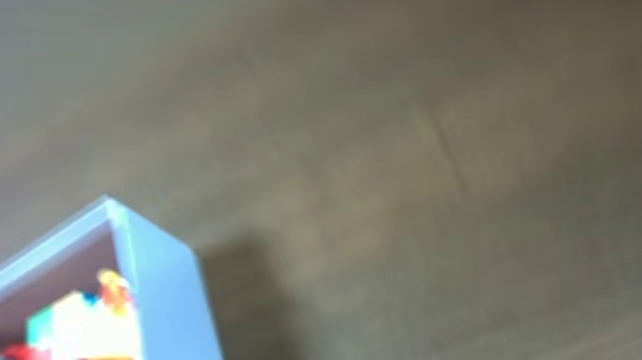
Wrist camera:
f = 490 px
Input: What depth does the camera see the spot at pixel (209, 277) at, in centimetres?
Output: About 40.3 cm.
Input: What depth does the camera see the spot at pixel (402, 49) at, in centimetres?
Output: About 44.8 cm.
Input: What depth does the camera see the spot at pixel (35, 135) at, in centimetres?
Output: About 64.1 cm.
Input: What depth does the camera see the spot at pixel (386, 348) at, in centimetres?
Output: About 30.7 cm.
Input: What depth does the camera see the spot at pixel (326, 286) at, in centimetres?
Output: About 35.1 cm.
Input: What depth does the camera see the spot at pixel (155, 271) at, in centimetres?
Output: About 34.3 cm.
